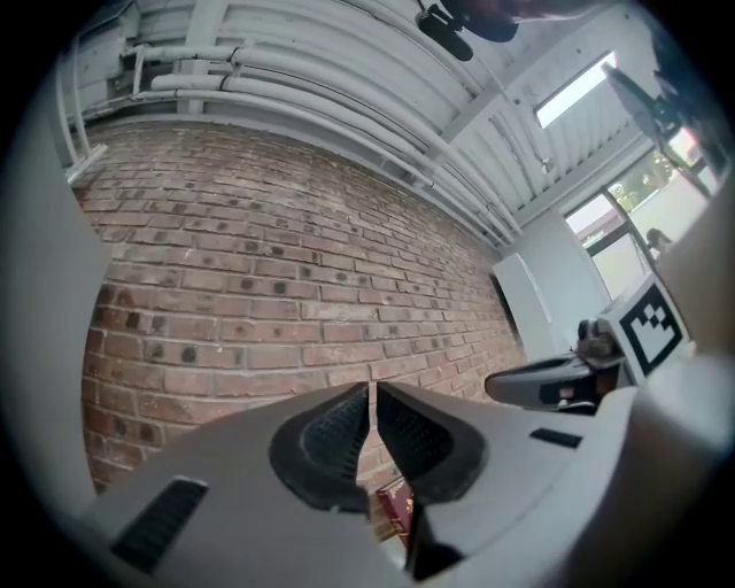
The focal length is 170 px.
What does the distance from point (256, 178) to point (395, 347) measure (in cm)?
81.9

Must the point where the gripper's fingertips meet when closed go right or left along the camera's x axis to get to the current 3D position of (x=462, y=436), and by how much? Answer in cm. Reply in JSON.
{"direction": "right", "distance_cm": 2.3}

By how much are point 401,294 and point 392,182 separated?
996 millimetres

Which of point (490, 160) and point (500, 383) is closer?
point (500, 383)

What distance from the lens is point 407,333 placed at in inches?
23.29

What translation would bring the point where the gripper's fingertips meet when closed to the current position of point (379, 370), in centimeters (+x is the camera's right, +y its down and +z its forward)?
(1.7, 16.3, 36.7)

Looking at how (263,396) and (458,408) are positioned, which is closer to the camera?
(458,408)

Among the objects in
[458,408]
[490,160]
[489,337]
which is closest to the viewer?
[458,408]

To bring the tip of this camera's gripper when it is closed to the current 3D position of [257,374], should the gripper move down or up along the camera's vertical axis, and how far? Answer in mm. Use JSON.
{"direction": "down", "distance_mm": 119}

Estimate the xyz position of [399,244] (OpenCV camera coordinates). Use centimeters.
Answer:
(13.6, -25.0, 81.0)

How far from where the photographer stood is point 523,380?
0.118 meters

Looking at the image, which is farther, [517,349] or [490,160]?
[490,160]

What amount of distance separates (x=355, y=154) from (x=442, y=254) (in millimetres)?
972

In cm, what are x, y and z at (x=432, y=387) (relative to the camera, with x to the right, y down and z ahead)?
(21.5, 32.3, 54.7)

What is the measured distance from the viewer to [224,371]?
28.0cm

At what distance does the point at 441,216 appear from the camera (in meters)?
1.392

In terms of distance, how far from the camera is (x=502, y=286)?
4.306 ft

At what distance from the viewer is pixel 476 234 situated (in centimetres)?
184.7

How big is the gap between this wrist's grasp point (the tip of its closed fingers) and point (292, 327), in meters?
0.356

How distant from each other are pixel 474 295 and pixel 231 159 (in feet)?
4.948

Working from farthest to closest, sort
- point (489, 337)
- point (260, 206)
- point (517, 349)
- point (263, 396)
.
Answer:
point (517, 349) → point (489, 337) → point (260, 206) → point (263, 396)

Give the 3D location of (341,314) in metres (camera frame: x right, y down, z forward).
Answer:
(-0.084, 0.054, 0.491)

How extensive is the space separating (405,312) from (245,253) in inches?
21.88

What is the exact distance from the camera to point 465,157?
4.312ft

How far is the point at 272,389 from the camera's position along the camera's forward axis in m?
0.318

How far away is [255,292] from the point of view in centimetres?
38.6

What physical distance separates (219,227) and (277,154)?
569 mm
